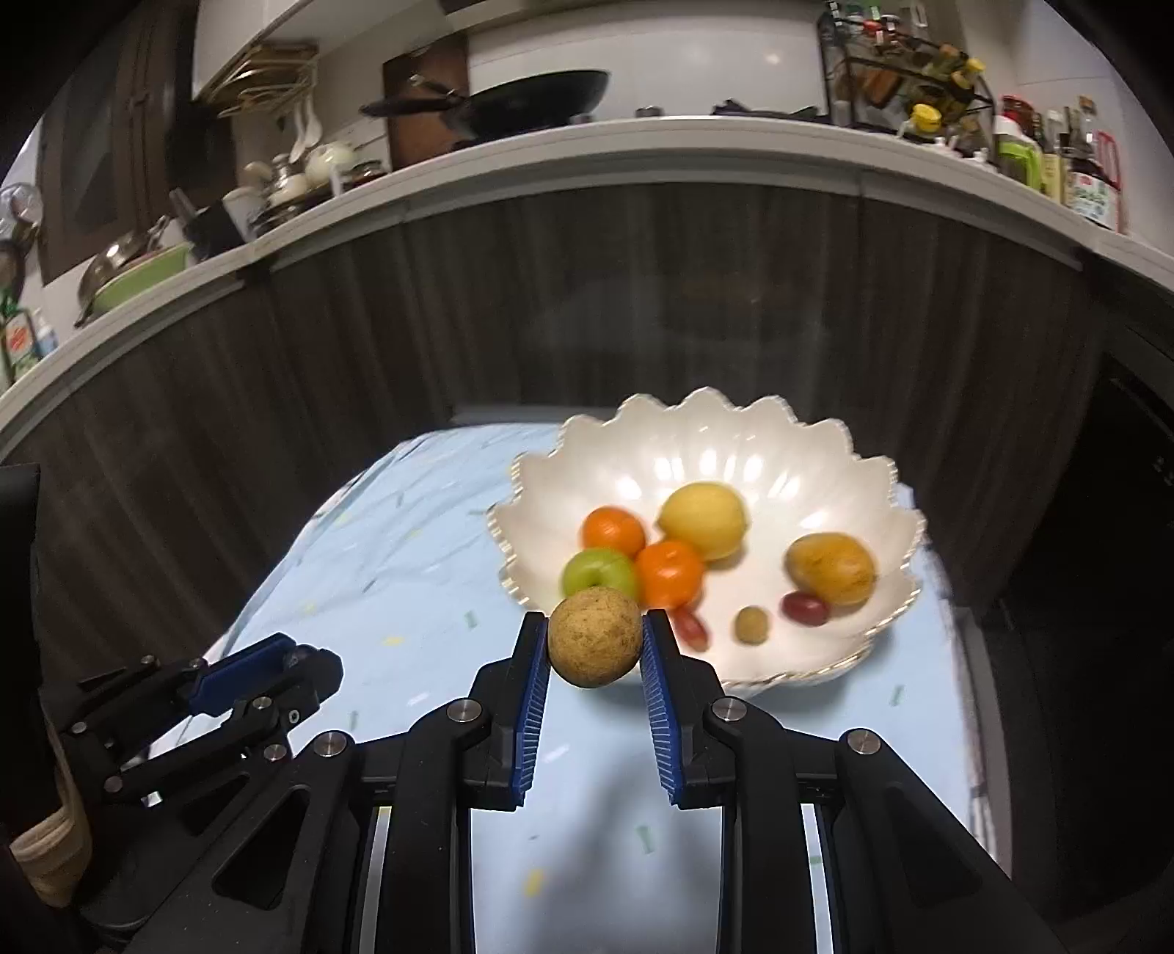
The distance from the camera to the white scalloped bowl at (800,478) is 34.3 centimeters.
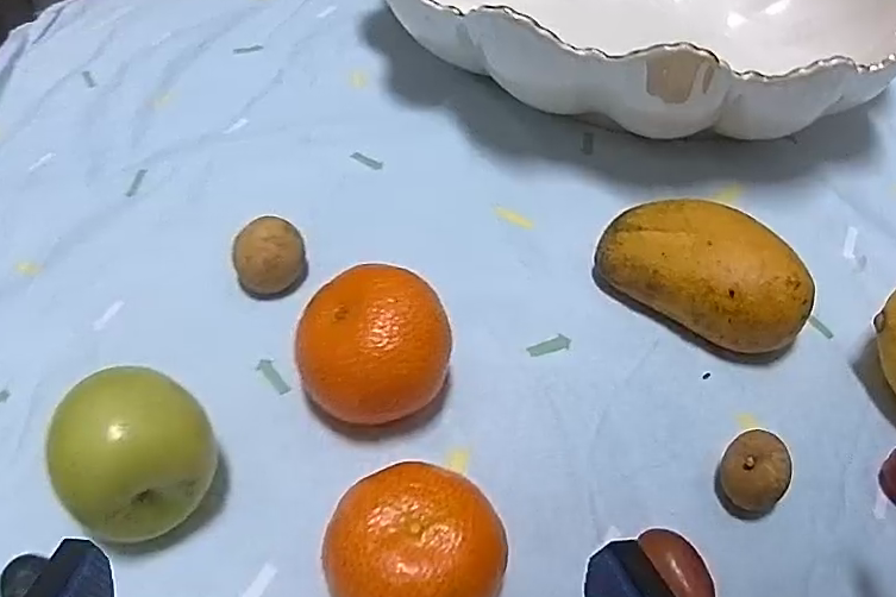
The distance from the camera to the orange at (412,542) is 16.3 centimeters.
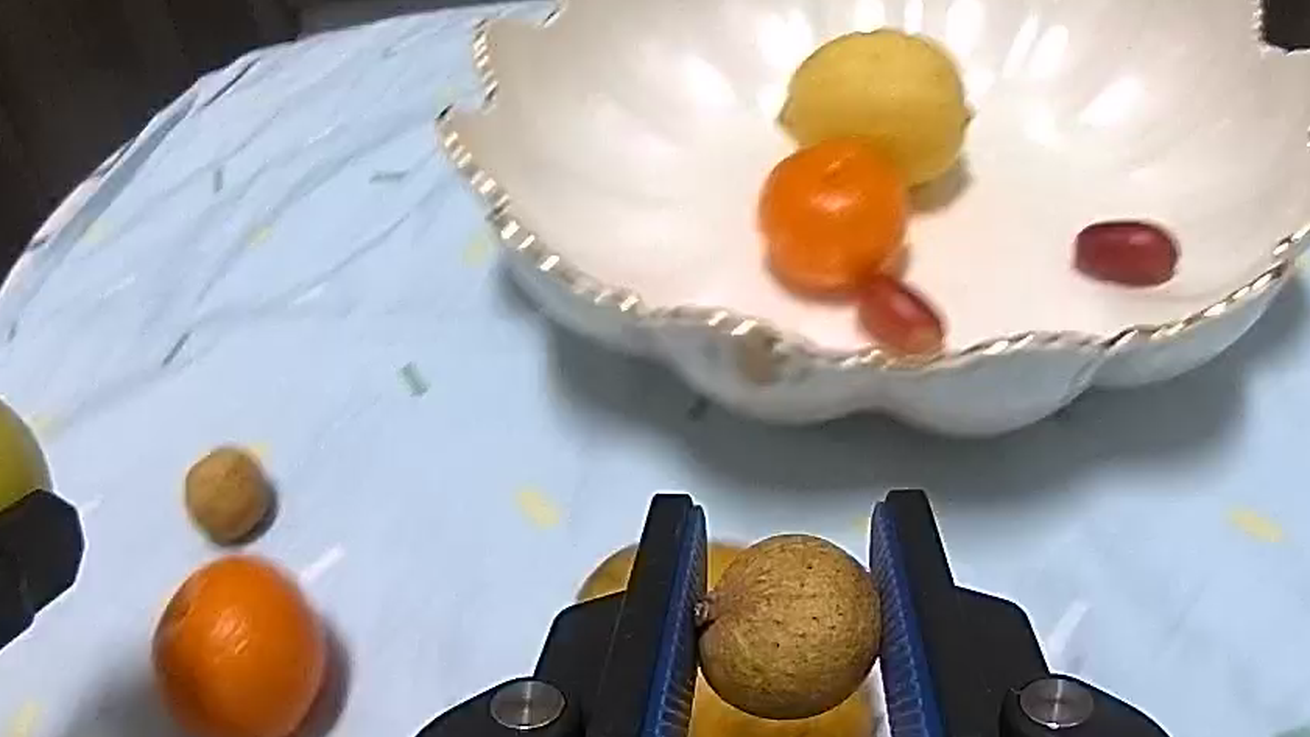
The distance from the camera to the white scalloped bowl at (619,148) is 34.5 centimeters.
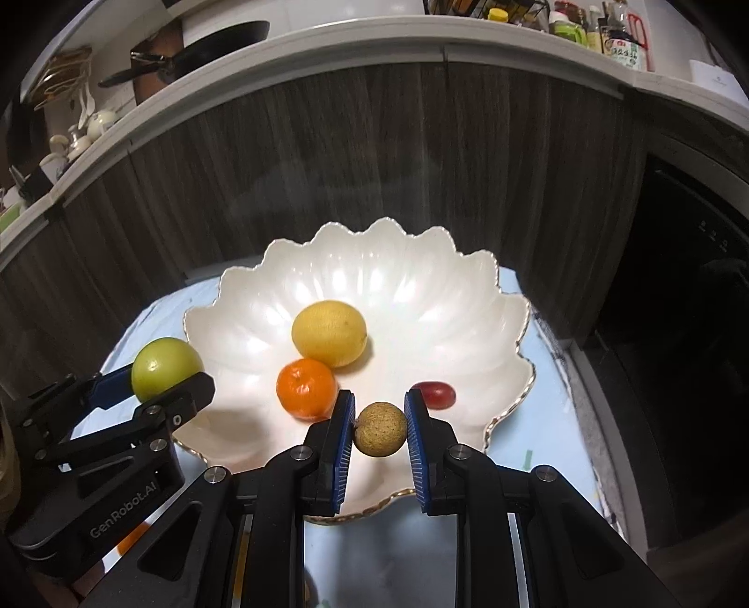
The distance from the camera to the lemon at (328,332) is 21.0 centimeters.
